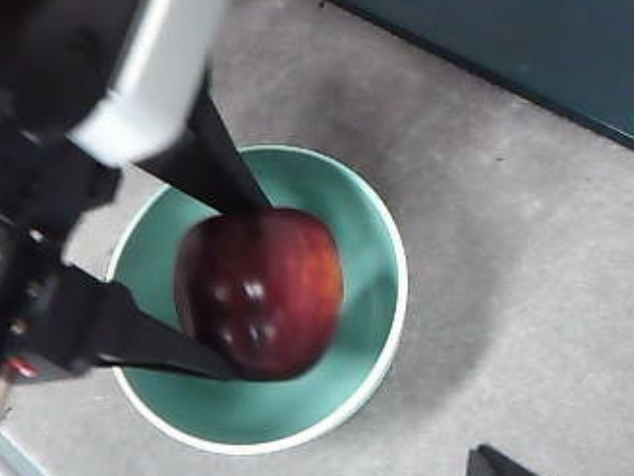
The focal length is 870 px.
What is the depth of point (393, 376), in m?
0.349
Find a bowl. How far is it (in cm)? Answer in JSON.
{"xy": [362, 235], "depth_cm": 33.3}
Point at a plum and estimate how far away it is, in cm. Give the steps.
Pixel: (259, 293)
Edges: (174, 294), (343, 294)
Size in pixels = 343 - 174 = 169 px
Physical size ≈ 5.7 cm
Distance from the camera = focal length · physical size / size in pixels = 870 · 5.7 / 169 = 29.3 cm
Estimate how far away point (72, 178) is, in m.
0.230
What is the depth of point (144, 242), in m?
0.344
